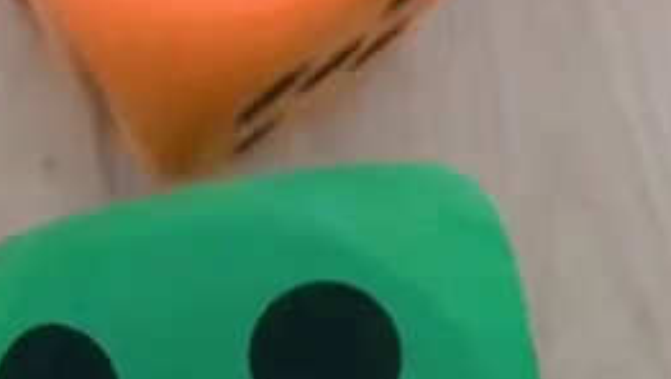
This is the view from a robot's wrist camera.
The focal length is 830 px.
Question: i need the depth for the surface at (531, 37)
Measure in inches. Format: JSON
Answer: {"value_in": 9}

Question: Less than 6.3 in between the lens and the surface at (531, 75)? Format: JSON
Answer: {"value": false}

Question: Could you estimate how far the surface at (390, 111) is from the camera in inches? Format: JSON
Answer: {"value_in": 8}

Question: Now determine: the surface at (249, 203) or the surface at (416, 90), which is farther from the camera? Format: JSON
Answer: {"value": "surface at (416, 90)"}

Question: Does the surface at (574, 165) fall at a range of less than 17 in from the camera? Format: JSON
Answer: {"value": true}

